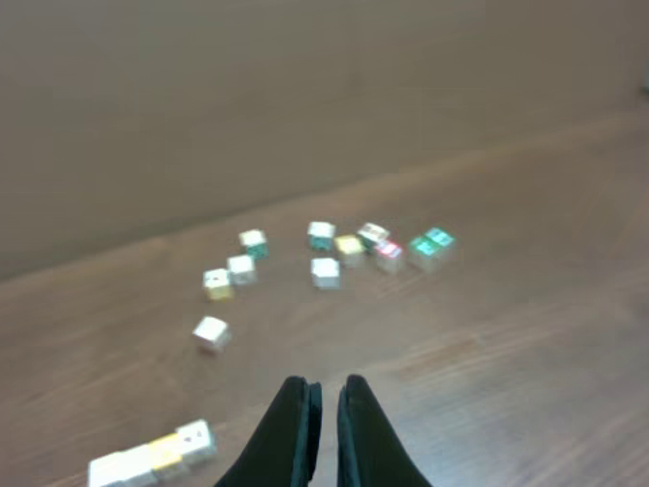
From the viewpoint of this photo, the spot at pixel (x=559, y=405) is 48.5 cm away.
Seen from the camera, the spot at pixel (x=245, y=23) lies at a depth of 60.5 cm.
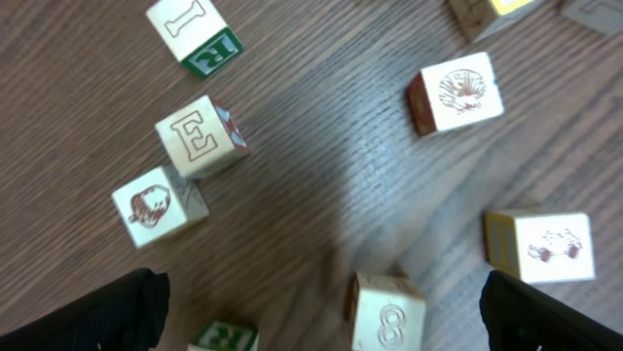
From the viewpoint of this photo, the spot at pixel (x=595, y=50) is 16.5 cm away.
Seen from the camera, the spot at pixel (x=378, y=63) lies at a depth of 17.4 cm.
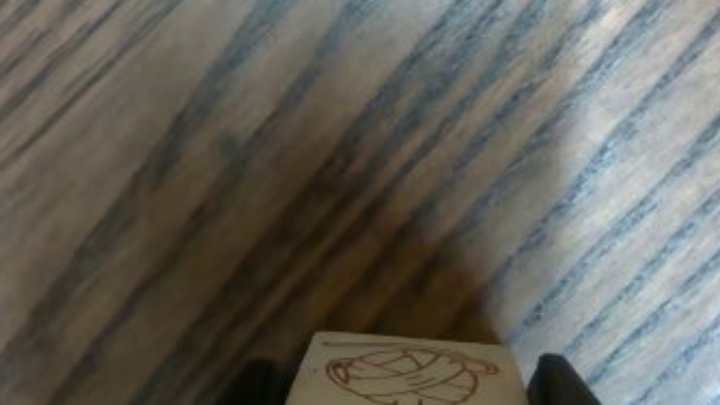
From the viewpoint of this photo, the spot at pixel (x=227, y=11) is 10.3 cm away.
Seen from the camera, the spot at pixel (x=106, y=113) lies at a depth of 10.7 cm.
